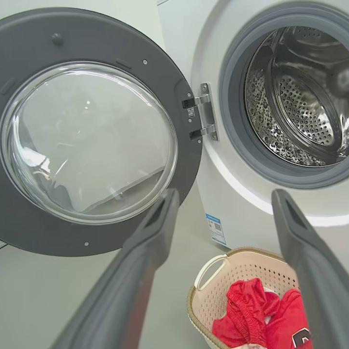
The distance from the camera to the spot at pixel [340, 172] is 15.7 inches.
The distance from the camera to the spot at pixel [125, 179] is 19.6 inches.
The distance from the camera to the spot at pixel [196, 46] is 21.1 inches.
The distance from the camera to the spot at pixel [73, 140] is 17.7 inches.
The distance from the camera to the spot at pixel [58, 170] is 17.6 inches.
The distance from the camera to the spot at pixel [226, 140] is 23.7 inches.
